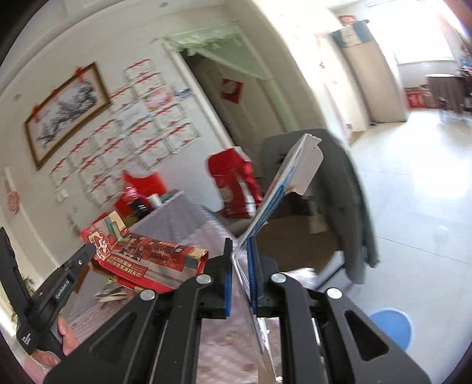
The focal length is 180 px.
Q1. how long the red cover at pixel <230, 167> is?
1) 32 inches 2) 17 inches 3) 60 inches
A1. 2)

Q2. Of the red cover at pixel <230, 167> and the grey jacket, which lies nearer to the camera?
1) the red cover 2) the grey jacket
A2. 2)

